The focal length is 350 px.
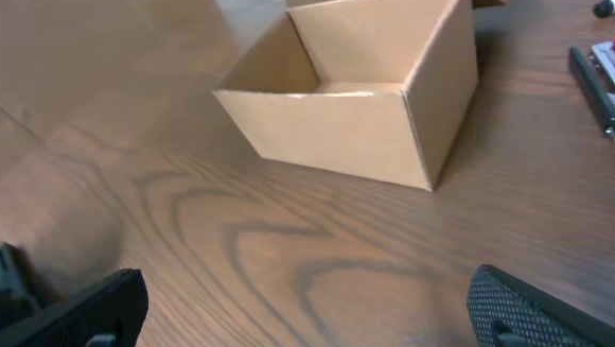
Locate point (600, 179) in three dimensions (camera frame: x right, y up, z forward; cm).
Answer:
(19.0, -0.4, 22.4)

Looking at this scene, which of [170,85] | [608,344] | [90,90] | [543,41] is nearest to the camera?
[608,344]

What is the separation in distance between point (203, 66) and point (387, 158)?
0.493 m

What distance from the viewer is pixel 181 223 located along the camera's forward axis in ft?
1.220

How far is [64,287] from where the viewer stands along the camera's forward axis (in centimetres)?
38.8

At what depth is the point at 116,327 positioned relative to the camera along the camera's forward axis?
0.084m

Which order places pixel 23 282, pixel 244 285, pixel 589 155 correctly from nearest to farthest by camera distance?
pixel 589 155 → pixel 244 285 → pixel 23 282

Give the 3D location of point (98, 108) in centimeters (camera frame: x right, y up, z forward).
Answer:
(-45.4, 14.0, 73.3)

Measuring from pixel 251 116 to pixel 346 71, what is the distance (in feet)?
0.478

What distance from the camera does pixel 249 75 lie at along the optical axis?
0.344 metres

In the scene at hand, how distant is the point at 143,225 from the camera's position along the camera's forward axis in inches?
15.72

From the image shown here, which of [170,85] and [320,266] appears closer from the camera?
[320,266]

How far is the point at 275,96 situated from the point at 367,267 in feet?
0.473

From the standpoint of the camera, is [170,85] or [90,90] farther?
[90,90]

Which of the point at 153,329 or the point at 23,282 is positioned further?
the point at 23,282

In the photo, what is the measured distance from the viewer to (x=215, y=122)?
48.2cm

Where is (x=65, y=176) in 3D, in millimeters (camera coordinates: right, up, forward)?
(-416, -5, 581)

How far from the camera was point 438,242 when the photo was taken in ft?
0.793

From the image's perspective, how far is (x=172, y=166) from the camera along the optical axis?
457 millimetres

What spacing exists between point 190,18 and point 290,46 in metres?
0.637

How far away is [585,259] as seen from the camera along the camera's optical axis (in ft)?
0.657

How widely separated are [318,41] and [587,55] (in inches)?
9.66

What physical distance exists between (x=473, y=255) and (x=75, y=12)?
3.102 feet
